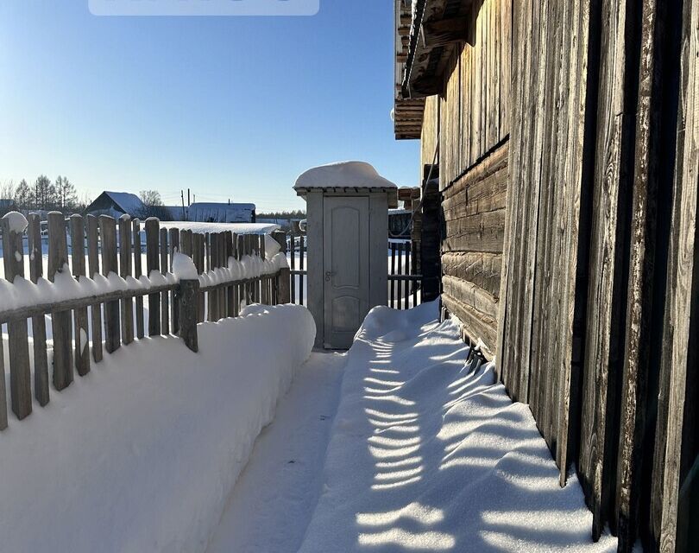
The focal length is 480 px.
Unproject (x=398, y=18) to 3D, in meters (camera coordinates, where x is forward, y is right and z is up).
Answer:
(8.85, 0.89, 4.72)

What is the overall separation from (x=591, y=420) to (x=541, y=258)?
869 millimetres

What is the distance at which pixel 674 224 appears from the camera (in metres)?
1.25

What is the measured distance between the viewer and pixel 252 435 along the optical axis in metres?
3.73

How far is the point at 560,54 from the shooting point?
2168 mm

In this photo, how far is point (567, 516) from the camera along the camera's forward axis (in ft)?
5.60

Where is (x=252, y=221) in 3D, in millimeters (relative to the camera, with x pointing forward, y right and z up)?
(51906, -10438, 5892)

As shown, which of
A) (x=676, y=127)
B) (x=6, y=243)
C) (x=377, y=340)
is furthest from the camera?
(x=377, y=340)

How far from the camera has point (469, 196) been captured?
4.52m

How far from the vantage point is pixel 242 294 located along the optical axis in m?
5.34

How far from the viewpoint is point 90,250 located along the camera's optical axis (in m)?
2.75

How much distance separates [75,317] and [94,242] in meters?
0.51

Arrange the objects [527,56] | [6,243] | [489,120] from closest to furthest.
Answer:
[6,243] → [527,56] → [489,120]

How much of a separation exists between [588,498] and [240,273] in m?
4.03

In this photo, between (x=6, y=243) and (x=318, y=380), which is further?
(x=318, y=380)

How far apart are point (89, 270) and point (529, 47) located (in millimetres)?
2710

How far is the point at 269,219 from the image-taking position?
2377 inches

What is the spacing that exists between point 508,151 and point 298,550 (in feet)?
8.34

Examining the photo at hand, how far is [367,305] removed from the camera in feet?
28.1

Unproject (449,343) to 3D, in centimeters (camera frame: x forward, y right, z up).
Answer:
(468, 97, -65)

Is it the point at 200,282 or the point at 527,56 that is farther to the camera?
the point at 200,282

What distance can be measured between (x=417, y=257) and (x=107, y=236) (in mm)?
7994
